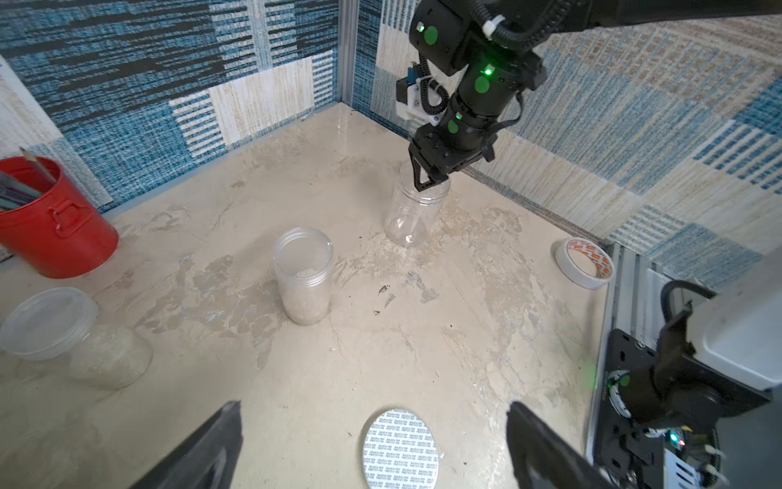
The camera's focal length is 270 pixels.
- distance, fingertips to the wide jar seen at (97, 352): 31 cm
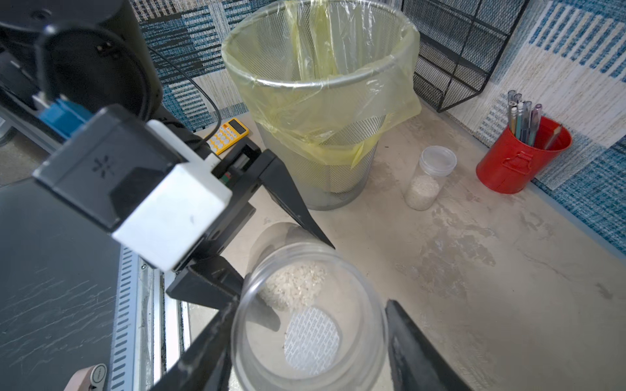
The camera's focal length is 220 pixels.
- distance, fingertips to the small lidded jar seen at (427, 176): 36 cm
